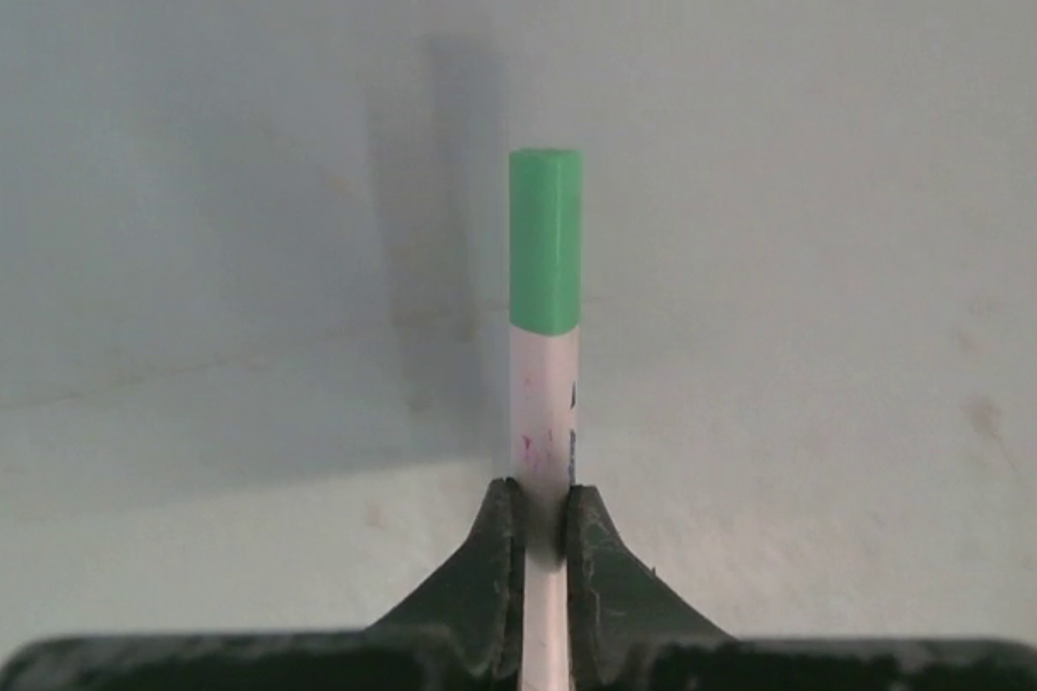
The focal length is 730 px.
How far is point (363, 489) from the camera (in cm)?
15.8
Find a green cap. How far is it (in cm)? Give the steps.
Pixel: (545, 256)
Edge pixels: (545, 148), (545, 334)
Apparent size = 334 - 148 = 186 px
True size ≈ 3.0 cm
Distance = focal length * true size / apparent size = 730 * 3.0 / 186 = 11.8 cm
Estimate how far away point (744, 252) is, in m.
0.161
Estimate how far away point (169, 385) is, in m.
0.142
